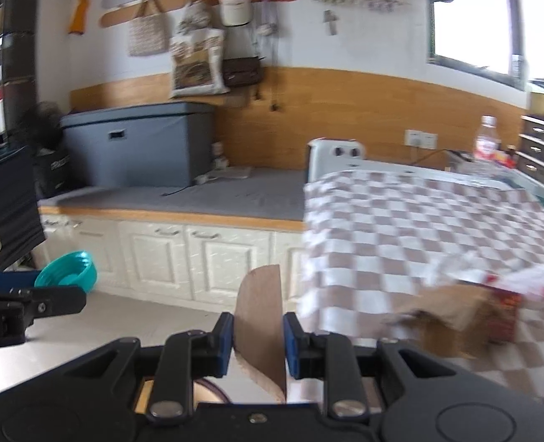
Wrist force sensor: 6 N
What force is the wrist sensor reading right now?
It reads 6 N.
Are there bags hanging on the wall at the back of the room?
Yes, a few bags are hanging on the back wall.
The teal cap at (x=66, y=273) is how far from the camera, in millimetres? Roughly is fine. Just the number.
194
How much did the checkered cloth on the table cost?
The photo can't tell us that.
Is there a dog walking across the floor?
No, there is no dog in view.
